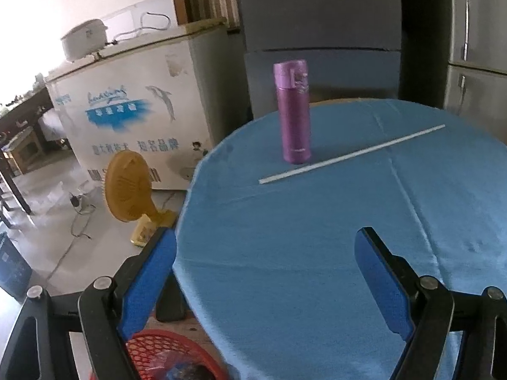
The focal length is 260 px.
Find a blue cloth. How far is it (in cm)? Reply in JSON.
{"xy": [412, 251], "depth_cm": 32.6}
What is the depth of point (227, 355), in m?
0.248
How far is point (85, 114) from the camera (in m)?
1.181
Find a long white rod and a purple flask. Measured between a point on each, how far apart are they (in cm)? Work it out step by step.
Long white rod: pixel (351, 154), depth ≈ 55.0 cm
Purple flask: pixel (292, 112), depth ≈ 48.8 cm
Gap across the image ≈ 16.0 cm
Depth gap = 55.0 − 48.8 = 6.2 cm
Total distance = √(gap across the image² + depth gap²) = √(16.0² + 6.2²) = 17.2 cm
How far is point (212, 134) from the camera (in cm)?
115.7
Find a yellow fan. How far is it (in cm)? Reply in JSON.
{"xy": [129, 192], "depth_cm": 103.2}
